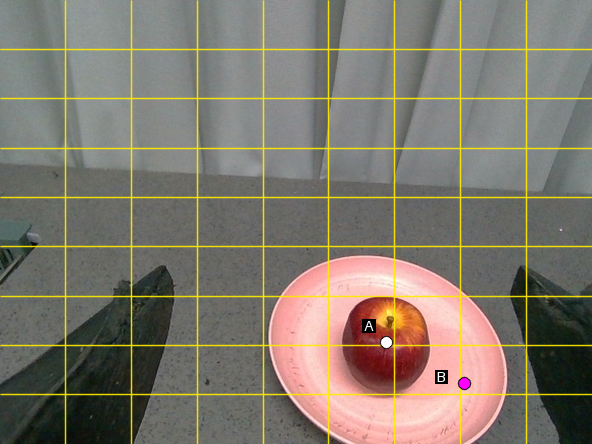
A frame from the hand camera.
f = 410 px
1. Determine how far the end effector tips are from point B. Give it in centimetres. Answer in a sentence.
The distance separating point B from the fingertips is 35.2 cm.
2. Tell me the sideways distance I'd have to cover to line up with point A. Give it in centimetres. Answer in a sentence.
The horizontal offset in the image from the tool tip to point A is 6.1 cm to the right.
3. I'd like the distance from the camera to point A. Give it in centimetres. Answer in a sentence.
By my estimate, point A is 33.7 cm from the camera.
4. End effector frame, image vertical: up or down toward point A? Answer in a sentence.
To face point A head-on, the arm should shift in its camera frame down.
